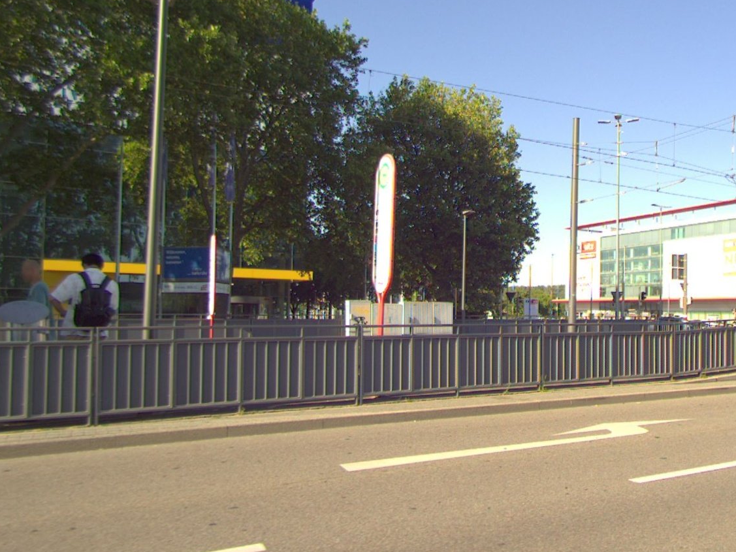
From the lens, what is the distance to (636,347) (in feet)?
32.9

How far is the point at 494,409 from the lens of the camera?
8.07 metres

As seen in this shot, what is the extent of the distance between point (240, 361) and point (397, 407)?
1.86m

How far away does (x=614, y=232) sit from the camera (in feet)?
134

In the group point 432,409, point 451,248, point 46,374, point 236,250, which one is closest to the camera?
point 46,374

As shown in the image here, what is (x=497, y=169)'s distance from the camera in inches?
1628

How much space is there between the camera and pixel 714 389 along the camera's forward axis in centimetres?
979

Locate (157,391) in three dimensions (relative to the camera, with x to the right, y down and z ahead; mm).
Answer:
(-2179, 1176, 7224)

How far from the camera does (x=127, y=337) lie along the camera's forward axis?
7.05m

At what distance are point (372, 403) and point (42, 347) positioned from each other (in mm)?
3513

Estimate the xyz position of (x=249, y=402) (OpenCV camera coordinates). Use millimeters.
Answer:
(-1338, 1410, 7747)

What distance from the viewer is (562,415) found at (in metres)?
7.76

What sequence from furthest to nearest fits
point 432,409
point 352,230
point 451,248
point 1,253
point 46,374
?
1. point 1,253
2. point 451,248
3. point 352,230
4. point 432,409
5. point 46,374

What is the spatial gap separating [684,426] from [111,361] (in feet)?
20.9

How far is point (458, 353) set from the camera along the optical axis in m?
8.66

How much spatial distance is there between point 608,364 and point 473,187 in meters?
32.5

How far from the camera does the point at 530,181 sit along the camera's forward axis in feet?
146

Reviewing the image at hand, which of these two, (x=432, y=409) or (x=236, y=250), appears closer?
(x=432, y=409)

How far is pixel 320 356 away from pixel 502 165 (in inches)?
1454

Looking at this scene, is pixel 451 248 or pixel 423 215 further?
pixel 451 248

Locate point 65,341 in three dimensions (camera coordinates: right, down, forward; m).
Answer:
(-2.90, 0.62, 6.84)

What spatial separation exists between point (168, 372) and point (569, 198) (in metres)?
20.6

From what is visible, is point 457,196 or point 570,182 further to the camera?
point 457,196
